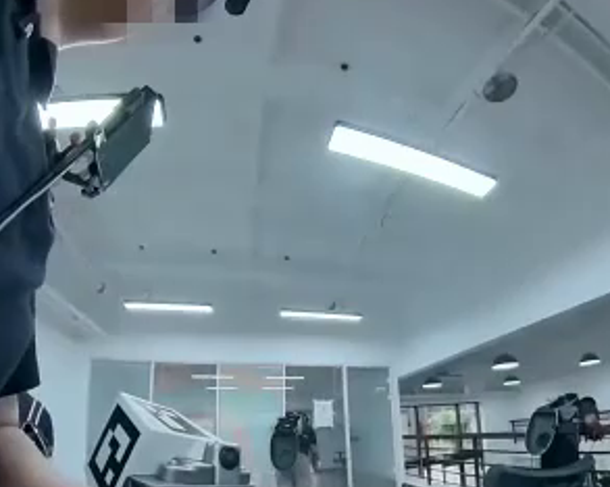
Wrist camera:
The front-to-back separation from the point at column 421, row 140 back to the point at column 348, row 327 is 270 cm.
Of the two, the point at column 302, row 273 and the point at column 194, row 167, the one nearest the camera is the point at column 194, row 167.
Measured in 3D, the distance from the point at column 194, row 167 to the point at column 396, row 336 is 440 cm.
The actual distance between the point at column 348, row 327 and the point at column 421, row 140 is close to 371 cm.
